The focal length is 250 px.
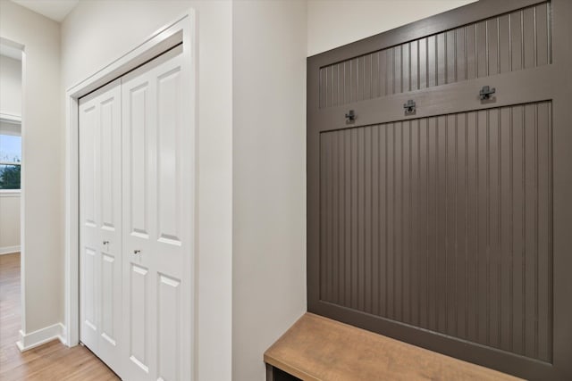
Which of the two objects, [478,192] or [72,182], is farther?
[72,182]

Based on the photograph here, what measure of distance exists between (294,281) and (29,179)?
2.33m

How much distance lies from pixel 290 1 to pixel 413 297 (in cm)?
164

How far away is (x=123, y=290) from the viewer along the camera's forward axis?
1641 millimetres

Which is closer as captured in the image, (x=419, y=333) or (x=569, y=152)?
(x=569, y=152)

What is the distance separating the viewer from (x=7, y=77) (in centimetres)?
414

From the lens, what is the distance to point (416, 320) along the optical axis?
1.18m

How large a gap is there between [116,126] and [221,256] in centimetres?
129

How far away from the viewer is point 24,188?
2.04m

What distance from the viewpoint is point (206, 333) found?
111 centimetres

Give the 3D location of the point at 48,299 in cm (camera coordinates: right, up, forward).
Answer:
(-205, -94, 217)

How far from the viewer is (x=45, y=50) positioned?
6.97 ft

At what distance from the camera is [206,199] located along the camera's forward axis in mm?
1105

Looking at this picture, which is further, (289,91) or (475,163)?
(289,91)

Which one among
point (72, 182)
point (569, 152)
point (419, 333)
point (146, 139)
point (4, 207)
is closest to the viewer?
point (569, 152)

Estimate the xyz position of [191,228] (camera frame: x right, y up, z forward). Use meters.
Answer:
(-0.43, -0.17, 1.13)

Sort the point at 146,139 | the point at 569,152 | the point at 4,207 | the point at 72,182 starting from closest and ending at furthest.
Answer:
the point at 569,152 → the point at 146,139 → the point at 72,182 → the point at 4,207

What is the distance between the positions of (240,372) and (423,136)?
1.31m

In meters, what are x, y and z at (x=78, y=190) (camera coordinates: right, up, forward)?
(-1.73, 0.00, 2.09)

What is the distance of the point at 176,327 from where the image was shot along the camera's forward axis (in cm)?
130

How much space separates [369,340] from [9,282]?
458 centimetres

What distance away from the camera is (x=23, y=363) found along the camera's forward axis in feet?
6.08

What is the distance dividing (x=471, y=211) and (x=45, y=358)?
3.03m
